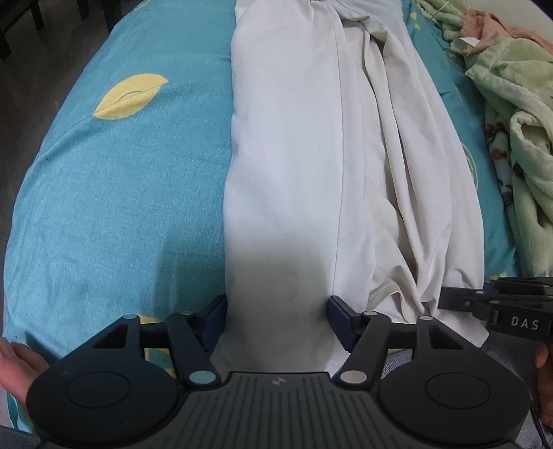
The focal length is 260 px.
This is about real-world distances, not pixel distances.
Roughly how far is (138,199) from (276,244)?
0.11m

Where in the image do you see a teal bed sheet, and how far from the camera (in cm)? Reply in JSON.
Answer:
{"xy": [121, 207], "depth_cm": 16.9}

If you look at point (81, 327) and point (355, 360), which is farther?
point (81, 327)

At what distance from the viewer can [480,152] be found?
343mm

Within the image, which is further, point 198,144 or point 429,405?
point 198,144

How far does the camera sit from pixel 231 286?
0.15m

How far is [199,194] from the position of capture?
0.19 meters

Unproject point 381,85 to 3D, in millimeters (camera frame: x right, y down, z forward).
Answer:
(102, -157, 209)

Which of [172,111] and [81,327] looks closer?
[81,327]

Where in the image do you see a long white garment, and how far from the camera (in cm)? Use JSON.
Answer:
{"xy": [294, 172], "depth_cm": 16.3}

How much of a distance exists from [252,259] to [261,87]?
0.13 m

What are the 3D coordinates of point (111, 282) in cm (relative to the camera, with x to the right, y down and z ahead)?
(-12.2, 2.9, 16.0)

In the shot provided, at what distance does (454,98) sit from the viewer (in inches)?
13.71

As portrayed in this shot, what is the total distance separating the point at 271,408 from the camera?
50mm

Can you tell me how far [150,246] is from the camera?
17.3cm

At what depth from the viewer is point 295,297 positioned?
0.15m

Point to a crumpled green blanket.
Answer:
(518, 137)

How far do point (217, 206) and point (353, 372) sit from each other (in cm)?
15.5

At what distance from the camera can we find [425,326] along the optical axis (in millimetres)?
84

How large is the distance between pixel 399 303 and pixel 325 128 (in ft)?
0.48

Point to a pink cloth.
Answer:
[490, 27]
